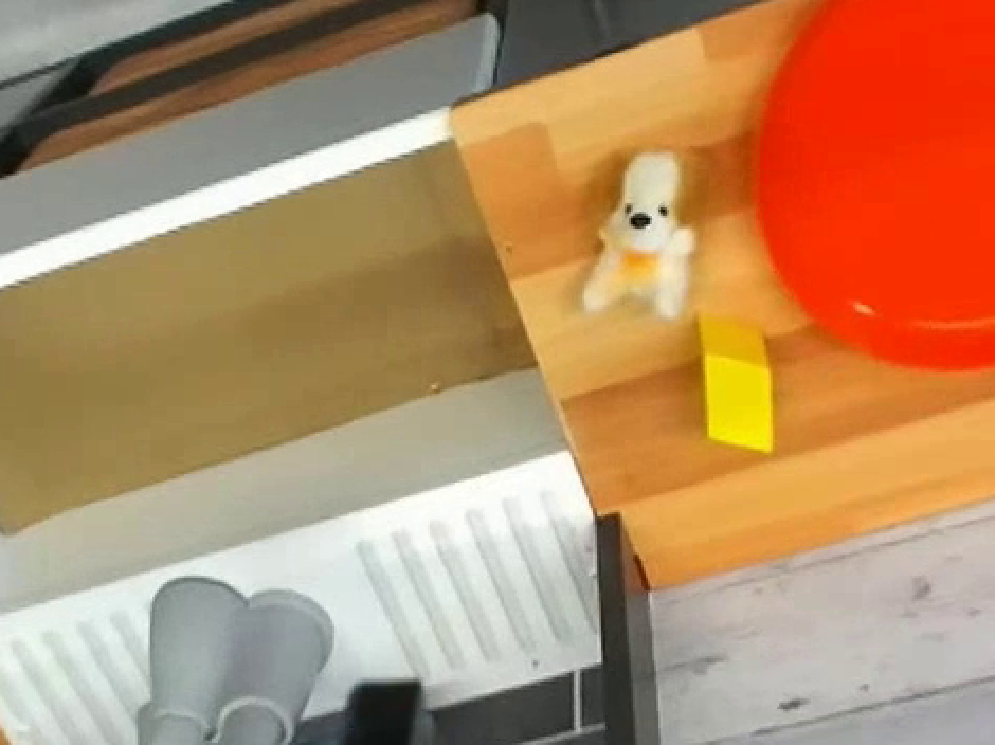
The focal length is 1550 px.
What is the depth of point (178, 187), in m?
0.68
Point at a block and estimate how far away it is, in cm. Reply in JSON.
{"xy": [735, 354], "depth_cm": 63.4}
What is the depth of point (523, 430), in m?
0.74
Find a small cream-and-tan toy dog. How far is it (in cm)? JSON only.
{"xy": [642, 269], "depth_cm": 63.3}
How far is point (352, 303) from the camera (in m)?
0.78
